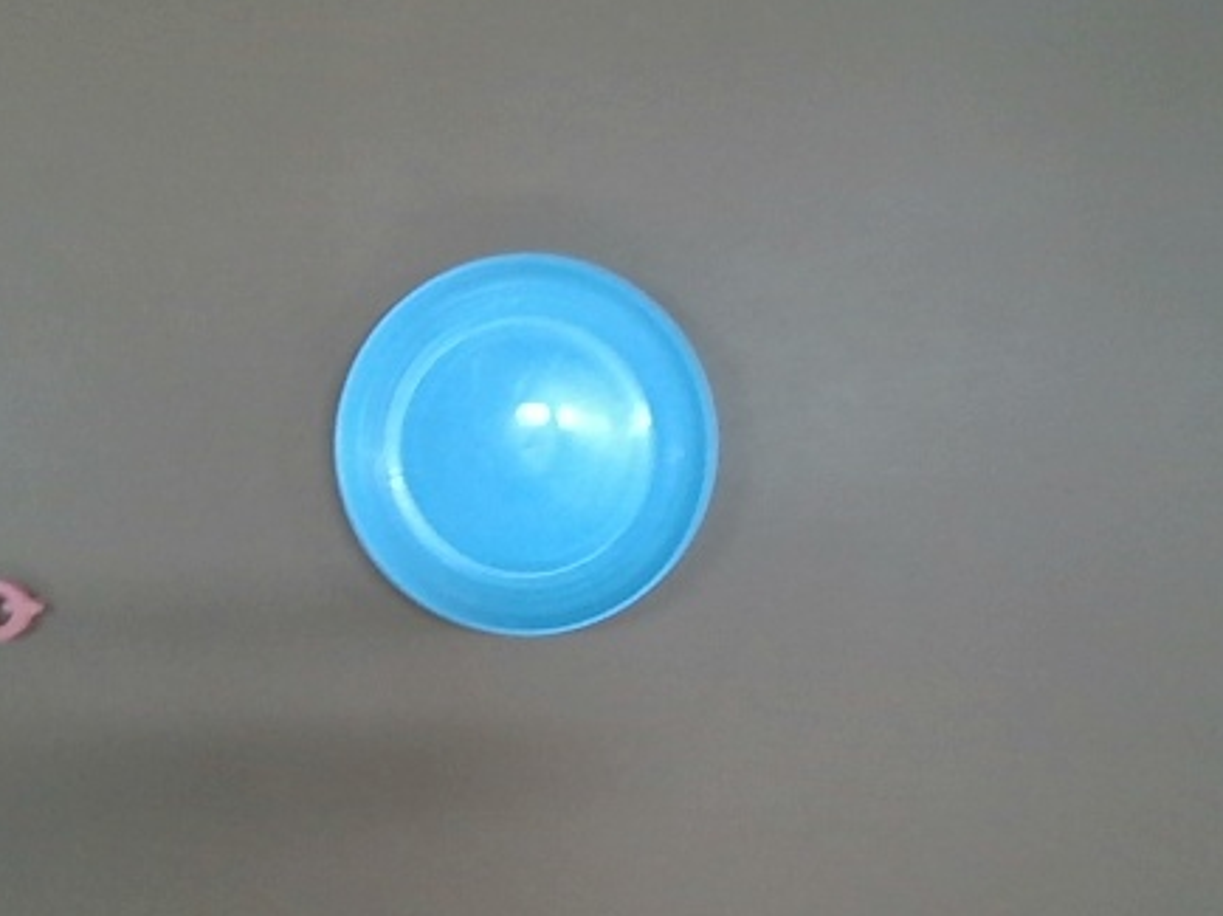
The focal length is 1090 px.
The blue plate is roughly 20.0 cm across.
